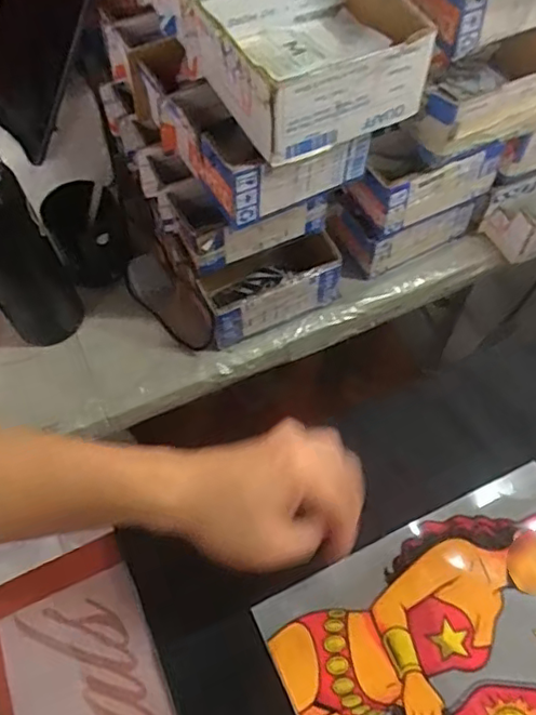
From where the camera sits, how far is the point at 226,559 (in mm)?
372

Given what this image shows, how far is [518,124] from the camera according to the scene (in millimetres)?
622

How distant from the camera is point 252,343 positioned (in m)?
0.712

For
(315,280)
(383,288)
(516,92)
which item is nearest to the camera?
(516,92)

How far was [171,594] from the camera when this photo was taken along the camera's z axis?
450 mm

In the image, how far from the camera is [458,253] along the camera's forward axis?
77.1 centimetres

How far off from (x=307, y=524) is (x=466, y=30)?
46.9 centimetres

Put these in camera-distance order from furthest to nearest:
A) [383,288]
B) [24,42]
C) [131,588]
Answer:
[24,42] → [383,288] → [131,588]

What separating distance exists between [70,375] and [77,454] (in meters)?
0.345

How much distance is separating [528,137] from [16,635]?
67.0 cm

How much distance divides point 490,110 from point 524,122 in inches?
2.65

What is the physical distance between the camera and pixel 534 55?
69.8 cm

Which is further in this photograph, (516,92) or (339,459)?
(516,92)

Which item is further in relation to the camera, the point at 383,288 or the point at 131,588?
the point at 383,288

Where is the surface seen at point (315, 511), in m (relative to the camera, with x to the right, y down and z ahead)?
(0.031, 0.099, 0.398)

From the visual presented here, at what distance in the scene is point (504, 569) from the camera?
1.464 feet

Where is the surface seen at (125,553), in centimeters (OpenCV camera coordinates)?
(-10.5, 14.5, 46.5)

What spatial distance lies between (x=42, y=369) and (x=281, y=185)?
0.351 metres

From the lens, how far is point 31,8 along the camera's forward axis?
2.651 feet

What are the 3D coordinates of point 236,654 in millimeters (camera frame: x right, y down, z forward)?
(-21, 205, 429)

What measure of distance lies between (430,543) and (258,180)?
13.02 inches

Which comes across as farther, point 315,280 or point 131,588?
point 315,280

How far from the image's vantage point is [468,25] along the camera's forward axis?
0.551m
